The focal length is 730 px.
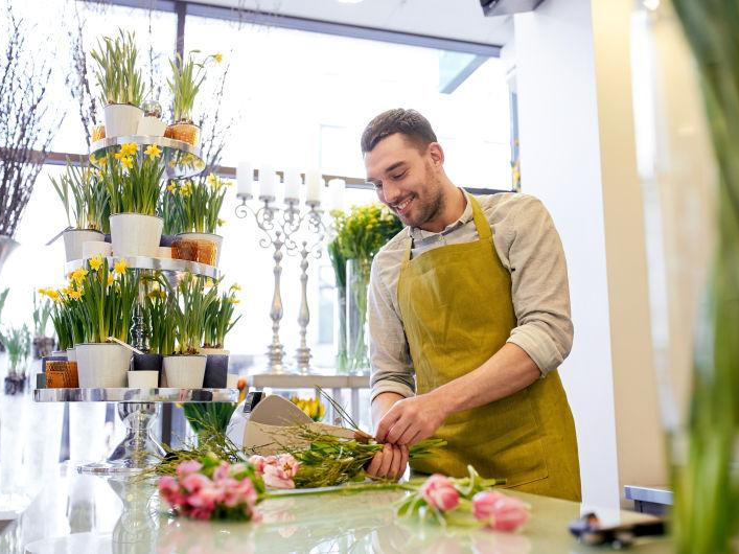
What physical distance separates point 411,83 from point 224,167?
1554 millimetres

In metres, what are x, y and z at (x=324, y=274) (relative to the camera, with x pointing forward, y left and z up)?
(4.32, 0.27, 0.02)

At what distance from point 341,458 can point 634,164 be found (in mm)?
2005

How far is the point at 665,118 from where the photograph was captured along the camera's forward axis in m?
0.23

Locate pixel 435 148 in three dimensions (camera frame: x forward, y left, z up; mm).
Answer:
(2008, -181, 352)

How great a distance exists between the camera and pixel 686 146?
0.74ft

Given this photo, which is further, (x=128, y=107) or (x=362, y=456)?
(x=128, y=107)

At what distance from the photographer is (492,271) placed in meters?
1.83

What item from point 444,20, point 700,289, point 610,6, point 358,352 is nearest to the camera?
point 700,289

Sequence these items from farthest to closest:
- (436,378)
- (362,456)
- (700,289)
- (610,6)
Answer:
1. (610,6)
2. (436,378)
3. (362,456)
4. (700,289)

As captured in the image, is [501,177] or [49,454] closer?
[49,454]

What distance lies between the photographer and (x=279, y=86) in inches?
185

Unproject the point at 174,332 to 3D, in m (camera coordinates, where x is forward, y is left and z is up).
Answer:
(2.01, 0.54, -0.15)

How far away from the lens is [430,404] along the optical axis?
144cm

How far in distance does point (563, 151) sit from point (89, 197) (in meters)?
1.79

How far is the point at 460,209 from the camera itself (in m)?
2.01

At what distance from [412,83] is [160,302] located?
346 cm

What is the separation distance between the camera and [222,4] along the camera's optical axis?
4.60m

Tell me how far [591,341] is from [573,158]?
71 centimetres

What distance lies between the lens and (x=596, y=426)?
2.63 metres

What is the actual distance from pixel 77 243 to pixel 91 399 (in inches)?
20.5

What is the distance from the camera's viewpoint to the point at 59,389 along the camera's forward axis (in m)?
1.90
